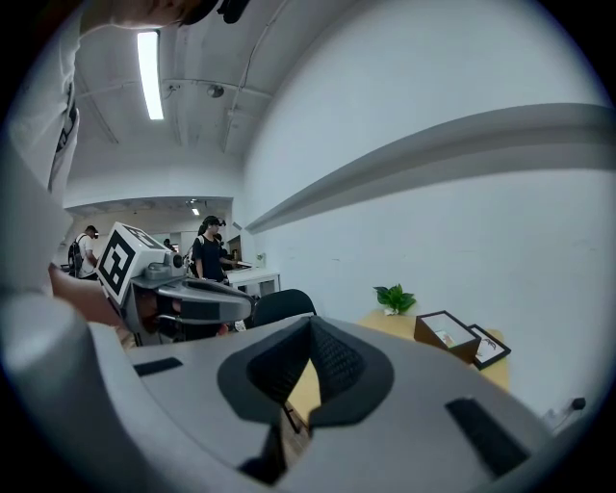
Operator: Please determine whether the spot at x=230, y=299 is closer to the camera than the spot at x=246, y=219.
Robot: yes
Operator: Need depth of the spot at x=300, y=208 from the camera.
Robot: 4.4 feet
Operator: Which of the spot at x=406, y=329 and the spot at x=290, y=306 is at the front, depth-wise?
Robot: the spot at x=406, y=329
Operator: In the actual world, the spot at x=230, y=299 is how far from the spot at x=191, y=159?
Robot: 12.6 feet
